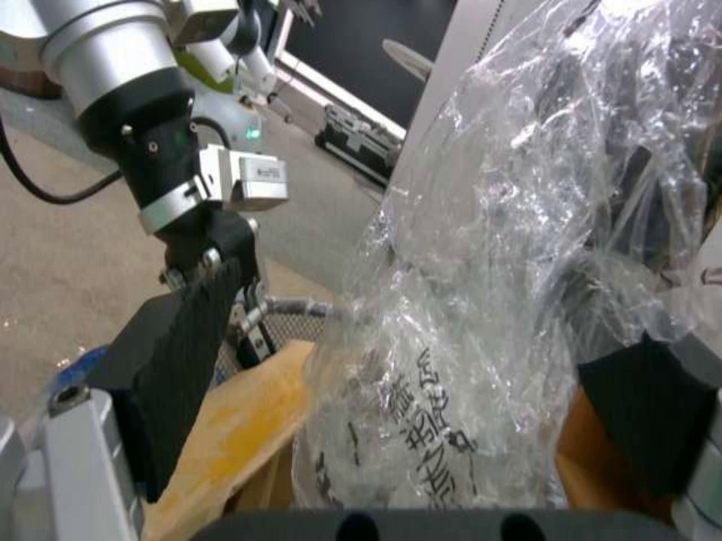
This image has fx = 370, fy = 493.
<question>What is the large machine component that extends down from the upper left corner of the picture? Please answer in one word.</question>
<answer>Robot</answer>
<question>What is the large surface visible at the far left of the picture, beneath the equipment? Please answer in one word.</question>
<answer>Floor</answer>
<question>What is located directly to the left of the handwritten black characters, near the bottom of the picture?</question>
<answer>A yellowish wooden board</answer>
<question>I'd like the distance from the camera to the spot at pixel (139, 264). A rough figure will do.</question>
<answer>roughly 791mm</answer>
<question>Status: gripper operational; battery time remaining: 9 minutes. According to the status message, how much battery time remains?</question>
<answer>The remaining battery time is 9 minutes.</answer>
